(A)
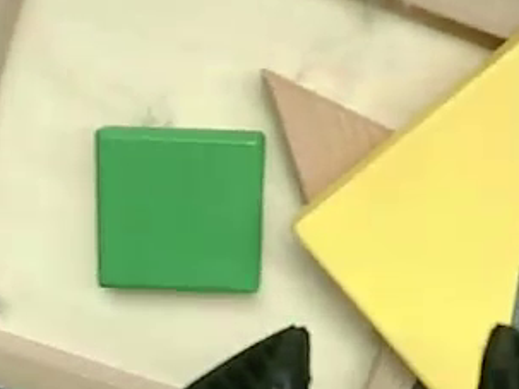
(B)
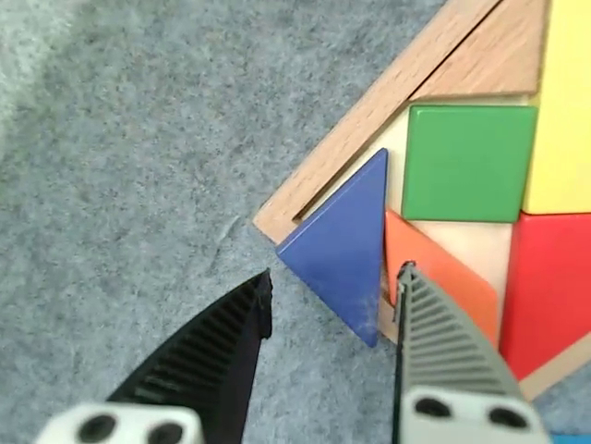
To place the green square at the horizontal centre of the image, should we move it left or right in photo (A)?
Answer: right
